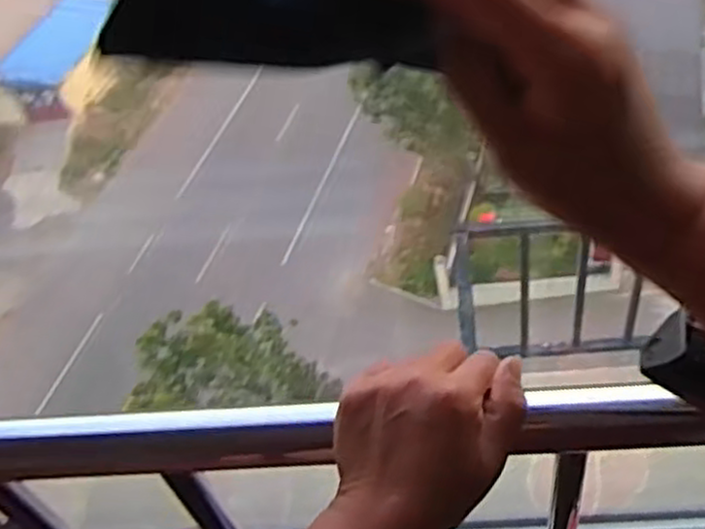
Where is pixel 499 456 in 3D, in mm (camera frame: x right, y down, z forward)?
(81, 104, 412)

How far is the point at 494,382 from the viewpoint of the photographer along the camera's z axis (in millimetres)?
419

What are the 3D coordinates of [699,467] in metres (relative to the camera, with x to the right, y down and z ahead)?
(0.366, 0.213, 0.776)

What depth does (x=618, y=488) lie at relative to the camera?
0.811m

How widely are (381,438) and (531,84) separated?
0.229 meters

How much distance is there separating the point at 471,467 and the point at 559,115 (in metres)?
0.219

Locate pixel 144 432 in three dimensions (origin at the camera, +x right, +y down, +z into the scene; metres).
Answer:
(-0.119, 0.097, 0.472)

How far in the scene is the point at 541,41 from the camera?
0.236 meters

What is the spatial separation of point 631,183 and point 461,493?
210mm

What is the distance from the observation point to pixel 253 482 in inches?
32.89

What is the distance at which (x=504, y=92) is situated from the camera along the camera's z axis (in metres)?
0.252

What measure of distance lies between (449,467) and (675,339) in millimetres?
138

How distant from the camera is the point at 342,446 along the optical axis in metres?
0.432

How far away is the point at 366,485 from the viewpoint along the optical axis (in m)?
0.414

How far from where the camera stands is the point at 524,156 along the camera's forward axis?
264mm

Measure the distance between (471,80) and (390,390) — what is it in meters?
0.210

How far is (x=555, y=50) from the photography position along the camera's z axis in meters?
0.236
